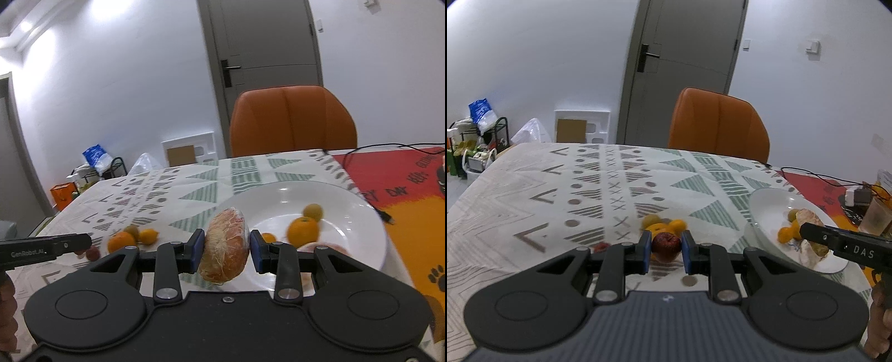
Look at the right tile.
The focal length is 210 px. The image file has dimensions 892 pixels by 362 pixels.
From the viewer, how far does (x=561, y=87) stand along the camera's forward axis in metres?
1.343

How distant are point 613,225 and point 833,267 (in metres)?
0.327

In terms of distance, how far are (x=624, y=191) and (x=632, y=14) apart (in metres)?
1.572

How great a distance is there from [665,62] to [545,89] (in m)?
0.980

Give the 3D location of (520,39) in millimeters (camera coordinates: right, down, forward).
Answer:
(-1178, -1167, 1009)

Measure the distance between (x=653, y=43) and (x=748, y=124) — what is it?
42.46 inches

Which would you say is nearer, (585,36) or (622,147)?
(622,147)

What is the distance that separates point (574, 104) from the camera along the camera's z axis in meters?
1.448

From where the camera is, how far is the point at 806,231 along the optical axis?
0.601 feet

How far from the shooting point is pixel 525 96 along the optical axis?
128.3 cm

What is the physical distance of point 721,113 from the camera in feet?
2.643

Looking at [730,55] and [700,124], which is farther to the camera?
[730,55]

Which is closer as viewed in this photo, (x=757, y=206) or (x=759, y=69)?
(x=757, y=206)

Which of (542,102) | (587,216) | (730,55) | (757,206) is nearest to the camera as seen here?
(587,216)

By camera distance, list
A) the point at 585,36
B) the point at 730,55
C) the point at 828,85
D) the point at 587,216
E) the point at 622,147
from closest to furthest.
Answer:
1. the point at 587,216
2. the point at 622,147
3. the point at 828,85
4. the point at 585,36
5. the point at 730,55

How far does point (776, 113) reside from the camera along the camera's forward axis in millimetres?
1140

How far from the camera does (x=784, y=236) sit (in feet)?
0.910

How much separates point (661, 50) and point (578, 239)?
1.610m

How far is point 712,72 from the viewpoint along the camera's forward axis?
5.069ft

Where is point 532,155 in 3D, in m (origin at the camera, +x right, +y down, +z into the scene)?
(-0.291, -0.066, 0.375)

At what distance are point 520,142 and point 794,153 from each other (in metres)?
1.849

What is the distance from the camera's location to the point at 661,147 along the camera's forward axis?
1.804 meters

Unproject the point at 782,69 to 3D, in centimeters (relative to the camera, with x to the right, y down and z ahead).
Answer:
(73.8, -75.0, 102.9)
